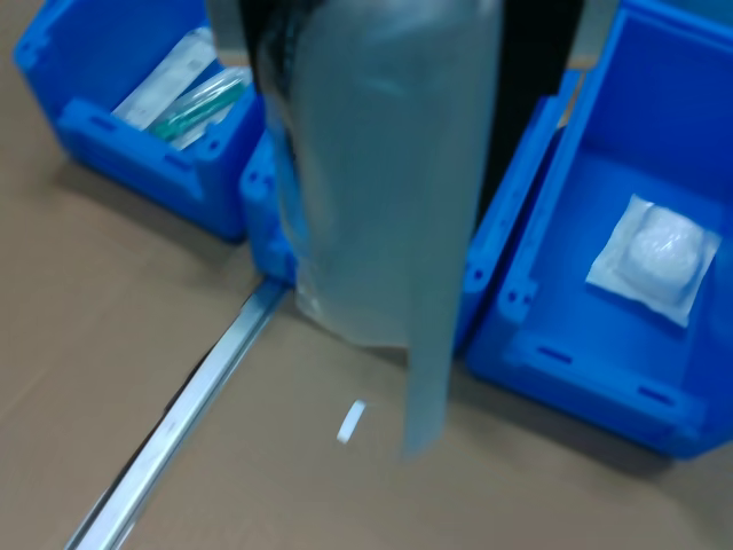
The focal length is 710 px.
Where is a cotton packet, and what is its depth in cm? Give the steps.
Position in the image: (655, 260)
Edge pixels: (637, 300), (677, 214)
Span in the image = √((677 - 637)² + (300 - 214)²) = 95 px
Real span ≈ 6.7 cm
Distance = focal length · real span / span in the image = 710 · 6.7 / 95 = 50.1 cm
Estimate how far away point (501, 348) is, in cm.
40.6
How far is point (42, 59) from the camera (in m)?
0.436
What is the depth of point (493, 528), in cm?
40.7
